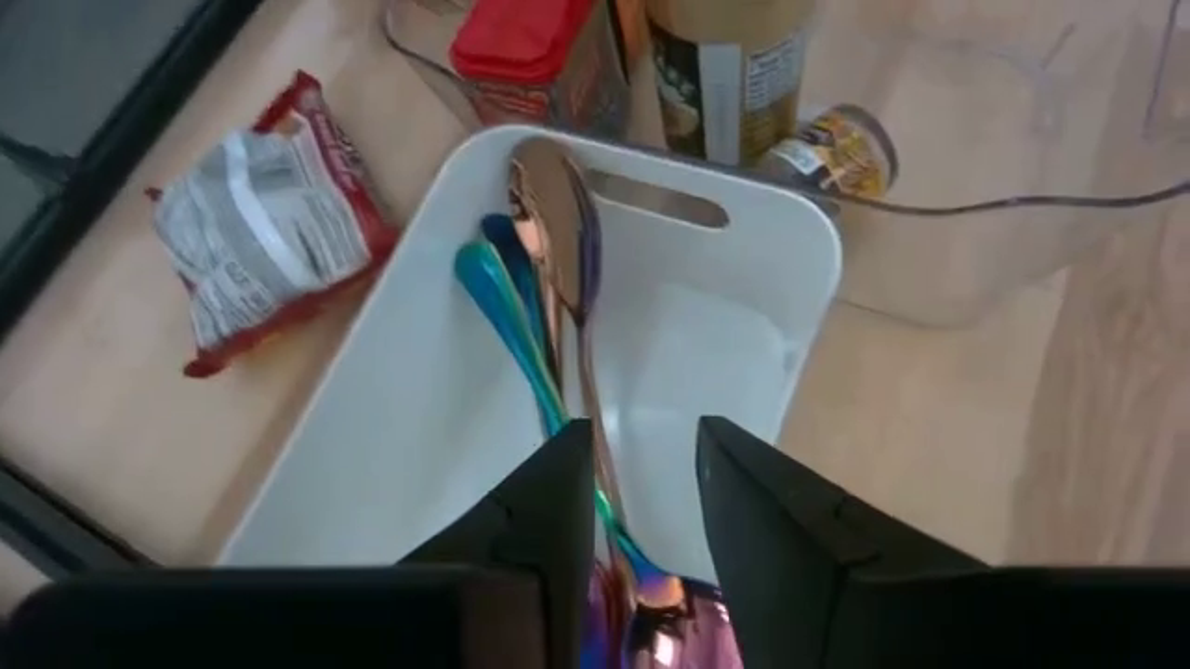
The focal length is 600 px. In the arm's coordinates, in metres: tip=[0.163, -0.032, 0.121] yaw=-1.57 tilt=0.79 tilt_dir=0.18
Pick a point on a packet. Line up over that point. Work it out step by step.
Packet: pixel (279, 238)
Where the gripper would land: (689, 537)
Offset right in the picture ≈ -0.182 m
Offset up in the picture ≈ 0.132 m
Picture right, in the arm's axes = (cos(yaw), sin(yaw)) = (cos(-1.57), sin(-1.57)) = (0.001, -1.000)
Picture up, in the arm's axes = (-sin(yaw), cos(yaw)) = (1.000, 0.001)
Move = offset right · picture right + offset up · picture up = -0.182 · (0.001, -1.000) + 0.132 · (1.000, 0.001) = (0.132, 0.182) m
Target = tip + move = (0.163, -0.032) + (0.132, 0.182) = (0.295, 0.150) m
Length of the move = √(0.132² + 0.182²) = 0.225 m
Lined up before the move (within 0.02 m)? 0.225 ≥ 0.02, so no
